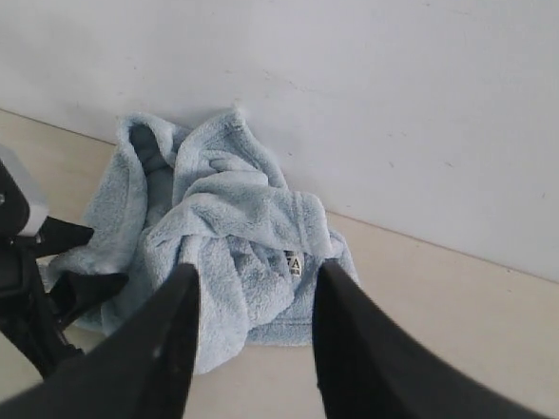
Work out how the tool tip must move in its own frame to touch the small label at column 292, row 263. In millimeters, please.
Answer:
31mm to the right, 153mm down, 263mm forward.
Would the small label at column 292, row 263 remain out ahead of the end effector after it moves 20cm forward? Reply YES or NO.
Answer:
YES.
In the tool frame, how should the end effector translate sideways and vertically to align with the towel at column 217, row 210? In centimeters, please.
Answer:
3.2cm to the left, 8.5cm down.
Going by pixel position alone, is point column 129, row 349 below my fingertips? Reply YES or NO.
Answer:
YES.
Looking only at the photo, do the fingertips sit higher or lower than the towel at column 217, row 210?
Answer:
Lower.
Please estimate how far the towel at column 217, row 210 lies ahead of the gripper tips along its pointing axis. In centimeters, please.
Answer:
23.2cm.
